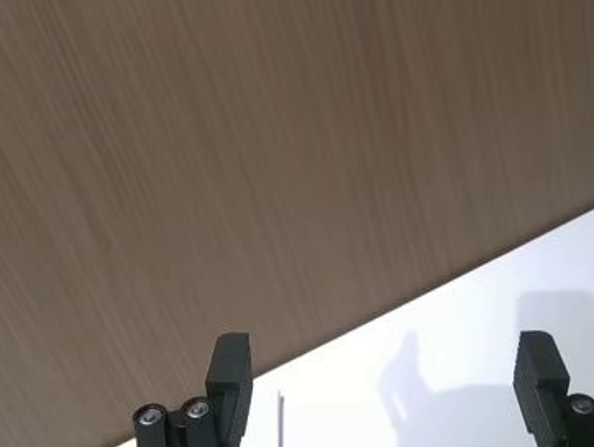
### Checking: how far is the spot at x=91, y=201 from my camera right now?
About 36.9 cm from the camera.

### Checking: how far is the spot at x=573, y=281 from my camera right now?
About 42.7 cm from the camera.

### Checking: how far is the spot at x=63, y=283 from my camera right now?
About 37.7 cm from the camera.

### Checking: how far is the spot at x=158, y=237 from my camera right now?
About 38.9 cm from the camera.

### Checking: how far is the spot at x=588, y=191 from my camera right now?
About 50.0 cm from the camera.

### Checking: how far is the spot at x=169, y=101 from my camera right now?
About 36.6 cm from the camera.

